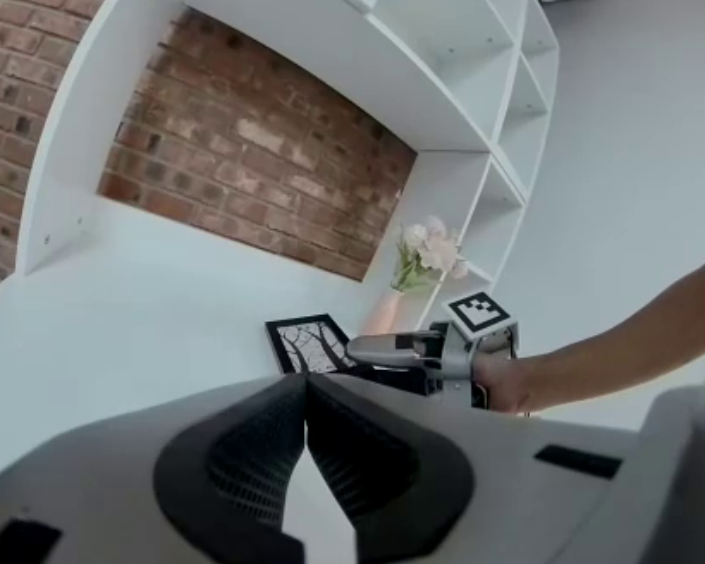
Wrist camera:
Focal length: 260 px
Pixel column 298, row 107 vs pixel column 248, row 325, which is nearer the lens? pixel column 248, row 325
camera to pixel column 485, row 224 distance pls approximately 77.3 centimeters
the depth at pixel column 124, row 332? approximately 22.5 centimeters
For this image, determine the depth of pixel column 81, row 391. approximately 14.1 centimeters
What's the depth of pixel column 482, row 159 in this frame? approximately 53.5 centimeters
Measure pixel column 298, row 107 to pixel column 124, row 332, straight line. approximately 58.7 centimeters
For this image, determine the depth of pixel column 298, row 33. approximately 32.5 centimeters
